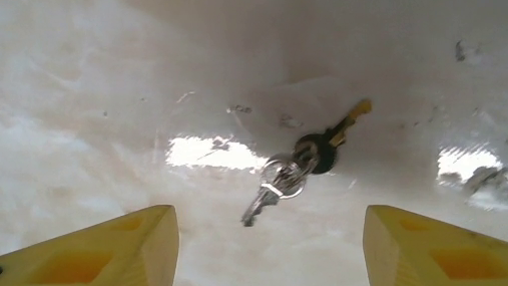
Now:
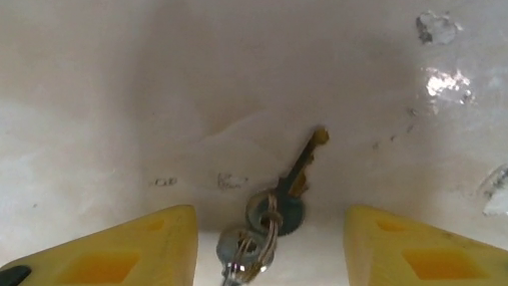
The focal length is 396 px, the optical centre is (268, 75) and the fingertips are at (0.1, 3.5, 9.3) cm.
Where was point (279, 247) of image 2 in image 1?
[307, 183]
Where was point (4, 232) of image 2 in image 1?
[112, 113]
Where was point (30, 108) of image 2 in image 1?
[169, 27]
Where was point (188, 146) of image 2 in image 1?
[269, 87]
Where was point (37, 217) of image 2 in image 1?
[141, 108]
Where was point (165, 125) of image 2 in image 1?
[258, 67]
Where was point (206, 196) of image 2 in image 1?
[269, 128]
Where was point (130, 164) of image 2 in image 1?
[222, 87]
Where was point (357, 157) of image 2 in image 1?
[386, 130]
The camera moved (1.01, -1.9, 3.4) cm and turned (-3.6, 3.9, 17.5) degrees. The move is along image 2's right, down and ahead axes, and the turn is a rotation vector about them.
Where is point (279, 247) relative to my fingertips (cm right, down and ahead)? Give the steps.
Same point in image 1: (307, 183)
Lens distortion: small
With the camera's turn undone = (307, 183) rotated by (3.6, -3.9, -17.5) degrees = (306, 144)
Shift in y = 144 − 247 = -103 px
Pixels from centre = 144 − 75 = 69 px
Depth = (focal length × move down − pixels from centre × move ahead) ÷ shift = (396 × (-1.9) − 69 × 3.4) ÷ (-103) = (-752.4 − 234.6) ÷ (-103) = -987 ÷ (-103) = 9.6 cm
Right of the camera = (x − centre x) × depth ÷ focal length = (279 − 268) × 9.6 ÷ 396 = 0.3 cm
Down from the camera = (y − centre y) × depth ÷ focal length = (247 − 75) × 9.6 ÷ 396 = 4.2 cm
Offset = (right, down, depth) − fingertips = (0.3, 4.2, 9.6) − (0.1, 3.5, 9.3) = (0.2, 0.7, 0.3) cm
Between the fingers? yes
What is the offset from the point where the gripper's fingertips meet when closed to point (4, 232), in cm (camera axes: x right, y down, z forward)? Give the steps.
Same point in image 1: (112, 113)
Lens distortion: small
With the camera's turn undone = (112, 113) rotated by (3.6, -3.9, -17.5) degrees = (97, 139)
Shift in x = 97 − 4 = 93 px
Pixels from centre = 97 − 268 = -171 px
Depth = (focal length × move right − pixels from centre × move ahead) ÷ shift = (396 × 1.01 − (-171) × 3.4) ÷ 93 = (399.96 − (-581.4)) ÷ 93 = 981.36 ÷ 93 = 10.6 cm
Right of the camera = (x − centre x) × depth ÷ focal length = (4 − 268) × 10.6 ÷ 396 = -7.1 cm
Down from the camera = (y − centre y) × depth ÷ focal length = (232 − 75) × 10.6 ÷ 396 = 4.2 cm
Offset = (right, down, depth) − fingertips = (-7.1, 4.2, 10.6) − (0.1, 3.5, 9.3) = (-7.2, 0.7, 1.3) cm
Between the fingers? no
